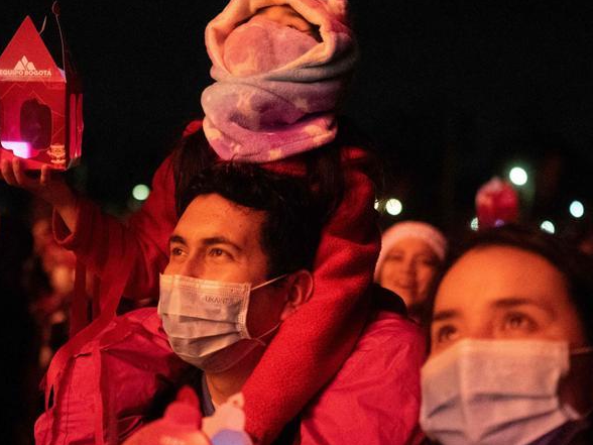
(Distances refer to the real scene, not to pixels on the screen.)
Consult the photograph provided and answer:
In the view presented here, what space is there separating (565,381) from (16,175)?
1590mm

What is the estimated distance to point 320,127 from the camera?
3215mm

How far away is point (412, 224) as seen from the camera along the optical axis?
5.90 meters

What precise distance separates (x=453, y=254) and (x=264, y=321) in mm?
600

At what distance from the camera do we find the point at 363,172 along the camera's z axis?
3.29 m

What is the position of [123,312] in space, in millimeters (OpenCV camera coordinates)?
(-538, 279, 3666)

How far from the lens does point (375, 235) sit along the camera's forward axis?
10.7ft

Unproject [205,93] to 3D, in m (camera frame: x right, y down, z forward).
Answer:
(-0.25, -0.35, 3.24)

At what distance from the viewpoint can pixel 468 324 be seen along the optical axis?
2.57 metres

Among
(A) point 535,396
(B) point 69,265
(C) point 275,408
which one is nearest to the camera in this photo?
(A) point 535,396

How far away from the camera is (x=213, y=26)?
11.0 ft

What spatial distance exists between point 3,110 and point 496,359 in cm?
158

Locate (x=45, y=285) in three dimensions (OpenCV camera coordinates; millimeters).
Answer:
(-2247, 560, 10516)

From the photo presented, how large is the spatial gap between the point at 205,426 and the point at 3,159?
3.89 ft

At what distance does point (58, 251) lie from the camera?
11706 mm

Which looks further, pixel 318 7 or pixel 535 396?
pixel 318 7

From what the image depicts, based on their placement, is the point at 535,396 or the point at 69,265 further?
the point at 69,265

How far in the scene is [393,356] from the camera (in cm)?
305

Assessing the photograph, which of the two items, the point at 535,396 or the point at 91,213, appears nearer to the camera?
the point at 535,396

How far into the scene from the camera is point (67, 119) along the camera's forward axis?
3.24 meters

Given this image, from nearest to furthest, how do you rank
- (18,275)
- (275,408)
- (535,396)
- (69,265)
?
1. (535,396)
2. (275,408)
3. (18,275)
4. (69,265)

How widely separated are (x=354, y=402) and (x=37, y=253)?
29.3 ft

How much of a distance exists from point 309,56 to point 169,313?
76 cm
